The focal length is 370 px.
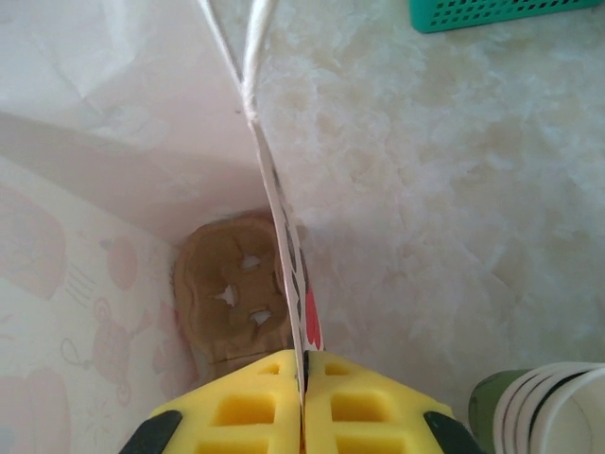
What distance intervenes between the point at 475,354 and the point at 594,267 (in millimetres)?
124

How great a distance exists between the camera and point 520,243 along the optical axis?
1.055 ft

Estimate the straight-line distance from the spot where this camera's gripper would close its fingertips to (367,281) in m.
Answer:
0.244

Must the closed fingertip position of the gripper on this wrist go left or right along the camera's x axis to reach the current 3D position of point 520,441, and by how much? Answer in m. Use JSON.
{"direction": "right", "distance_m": 0.098}

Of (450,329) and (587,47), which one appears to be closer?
(450,329)

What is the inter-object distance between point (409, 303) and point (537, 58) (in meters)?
0.282

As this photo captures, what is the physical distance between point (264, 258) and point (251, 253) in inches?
0.44

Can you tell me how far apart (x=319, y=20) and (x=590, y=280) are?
1.240 ft

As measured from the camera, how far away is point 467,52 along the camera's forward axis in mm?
385

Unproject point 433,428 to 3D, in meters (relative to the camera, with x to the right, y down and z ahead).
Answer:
(0.021, 0.031, 0.058)

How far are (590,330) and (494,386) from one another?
0.121m

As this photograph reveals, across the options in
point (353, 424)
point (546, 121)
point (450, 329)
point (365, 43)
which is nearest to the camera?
point (353, 424)

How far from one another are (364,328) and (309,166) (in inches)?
6.42

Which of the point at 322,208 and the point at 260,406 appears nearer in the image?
the point at 260,406

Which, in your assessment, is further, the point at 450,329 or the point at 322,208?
the point at 322,208

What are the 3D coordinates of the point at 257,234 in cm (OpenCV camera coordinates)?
(-3.6, 0.2, 29.5)

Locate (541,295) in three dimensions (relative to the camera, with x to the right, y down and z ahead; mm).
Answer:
(199, 54, 307)

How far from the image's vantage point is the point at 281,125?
39.0 centimetres

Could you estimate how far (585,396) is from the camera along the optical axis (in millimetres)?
223

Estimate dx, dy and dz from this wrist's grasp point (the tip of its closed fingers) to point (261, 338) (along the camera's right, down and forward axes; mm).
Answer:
(-33, 48, 196)

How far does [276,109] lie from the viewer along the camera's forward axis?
1.301 ft

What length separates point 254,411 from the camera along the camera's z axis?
72mm

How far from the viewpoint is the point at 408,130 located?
368mm

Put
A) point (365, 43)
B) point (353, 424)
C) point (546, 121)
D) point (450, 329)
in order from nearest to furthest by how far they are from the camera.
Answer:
point (353, 424), point (450, 329), point (546, 121), point (365, 43)

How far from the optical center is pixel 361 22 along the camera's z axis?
1.362 feet

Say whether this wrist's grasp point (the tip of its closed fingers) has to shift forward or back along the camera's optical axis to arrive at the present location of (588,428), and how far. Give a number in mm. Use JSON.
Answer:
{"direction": "forward", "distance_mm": 136}

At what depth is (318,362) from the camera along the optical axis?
8.3 cm
